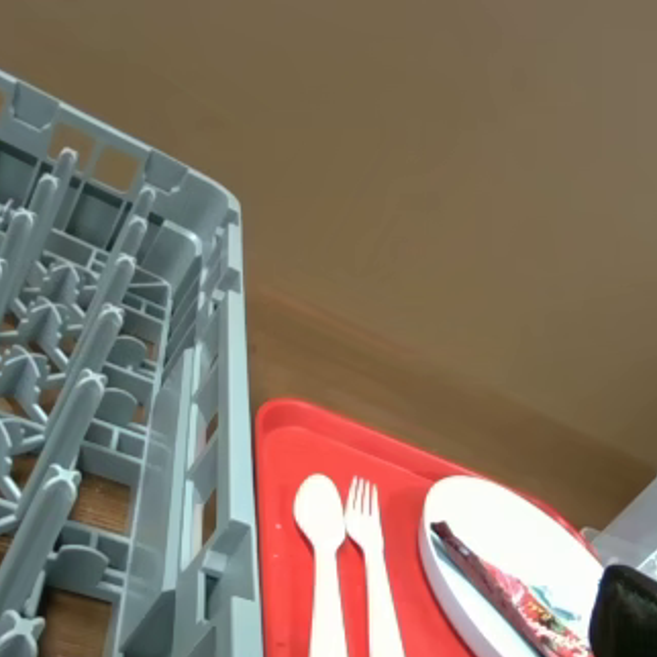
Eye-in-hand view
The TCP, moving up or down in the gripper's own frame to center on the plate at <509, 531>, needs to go 9.6 inches down.
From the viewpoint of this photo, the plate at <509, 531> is 18.8 inches away.
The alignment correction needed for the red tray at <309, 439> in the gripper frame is 0.9 inches right and 6.8 inches down.
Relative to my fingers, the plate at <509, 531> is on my right.
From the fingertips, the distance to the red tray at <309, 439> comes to 14.2 inches.
